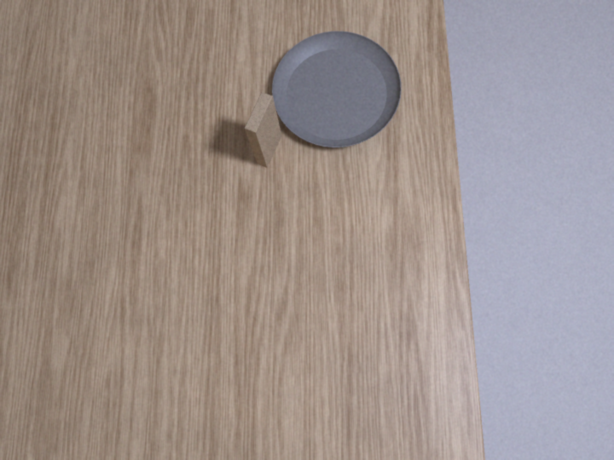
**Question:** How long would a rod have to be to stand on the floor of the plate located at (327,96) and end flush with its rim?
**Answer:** 1.7 centimetres

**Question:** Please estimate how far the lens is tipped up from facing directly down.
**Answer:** 15°

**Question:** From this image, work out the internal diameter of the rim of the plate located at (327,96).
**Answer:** 17.3 centimetres

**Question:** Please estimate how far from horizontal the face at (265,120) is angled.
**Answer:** 89°

